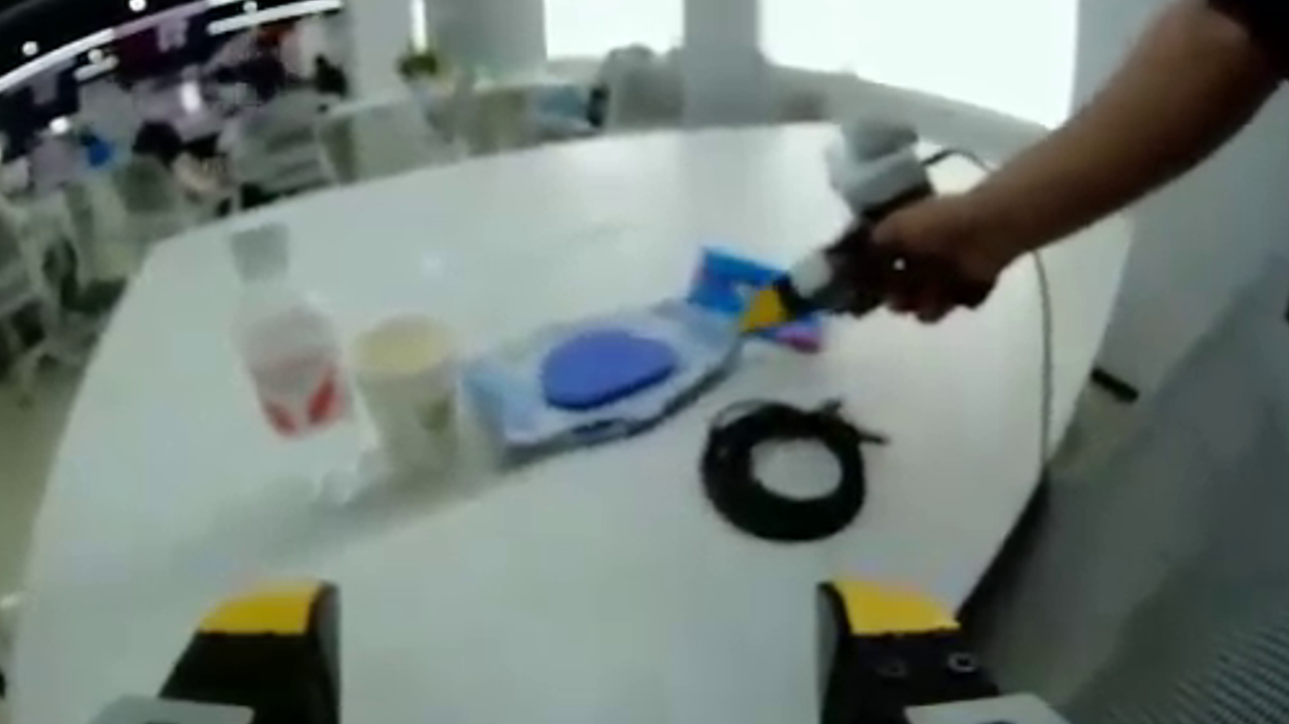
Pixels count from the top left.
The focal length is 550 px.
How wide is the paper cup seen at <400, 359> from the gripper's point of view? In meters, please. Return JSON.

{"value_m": 0.056}

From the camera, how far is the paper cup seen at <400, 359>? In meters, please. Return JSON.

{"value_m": 0.310}

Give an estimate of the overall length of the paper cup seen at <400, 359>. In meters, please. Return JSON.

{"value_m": 0.095}

